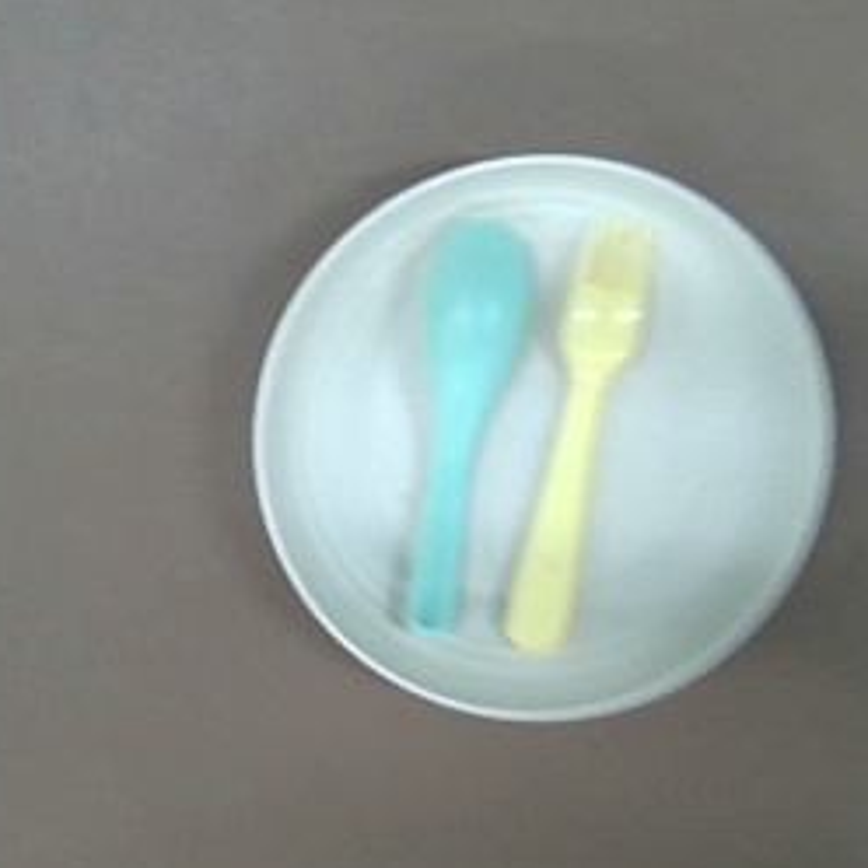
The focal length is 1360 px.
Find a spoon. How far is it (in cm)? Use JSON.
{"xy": [460, 421], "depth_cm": 46.6}
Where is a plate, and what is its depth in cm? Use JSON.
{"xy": [712, 435], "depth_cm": 47.7}
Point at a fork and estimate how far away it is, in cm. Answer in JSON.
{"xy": [572, 442], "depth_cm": 47.3}
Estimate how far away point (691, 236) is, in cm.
45.9
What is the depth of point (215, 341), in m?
0.469
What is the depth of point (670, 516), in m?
0.483
